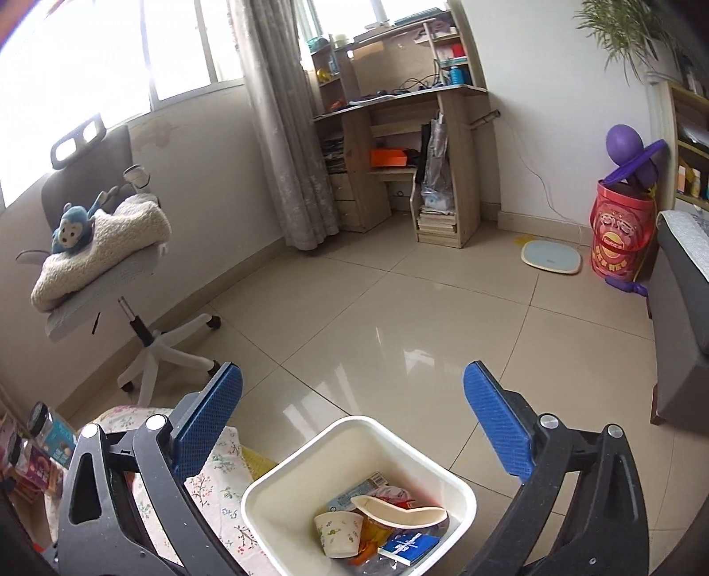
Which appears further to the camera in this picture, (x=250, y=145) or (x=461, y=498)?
(x=250, y=145)

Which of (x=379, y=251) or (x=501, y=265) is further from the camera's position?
(x=379, y=251)

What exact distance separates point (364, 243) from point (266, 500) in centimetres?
130.2

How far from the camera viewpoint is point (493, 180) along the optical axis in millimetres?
1166

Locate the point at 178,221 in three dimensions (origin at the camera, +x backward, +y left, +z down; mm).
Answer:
(-1131, 880, -342)

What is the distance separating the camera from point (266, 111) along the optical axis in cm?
102.7

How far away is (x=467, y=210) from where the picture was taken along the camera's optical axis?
115.1cm

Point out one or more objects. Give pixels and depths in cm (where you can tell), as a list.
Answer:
- red bucket (621, 239)
- swivel chair (146, 349): 78.8 cm
- tiled floor (399, 319): 89.5 cm
- white bin (283, 492): 29.2 cm
- flat blue scale (552, 258): 91.1 cm

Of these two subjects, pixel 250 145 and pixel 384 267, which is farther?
pixel 250 145

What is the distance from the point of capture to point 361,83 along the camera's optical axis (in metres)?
1.360

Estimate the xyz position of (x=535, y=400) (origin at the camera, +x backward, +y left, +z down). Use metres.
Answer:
(-0.511, -0.434, 0.266)

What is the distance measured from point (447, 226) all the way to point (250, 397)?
1047 millimetres

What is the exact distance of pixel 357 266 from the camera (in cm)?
125.7

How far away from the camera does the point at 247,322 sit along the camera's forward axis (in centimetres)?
108.0

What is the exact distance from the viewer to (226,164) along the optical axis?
123.4 cm

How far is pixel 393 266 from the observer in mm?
1185

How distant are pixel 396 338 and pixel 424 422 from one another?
0.990 feet

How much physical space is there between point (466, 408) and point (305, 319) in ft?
2.157
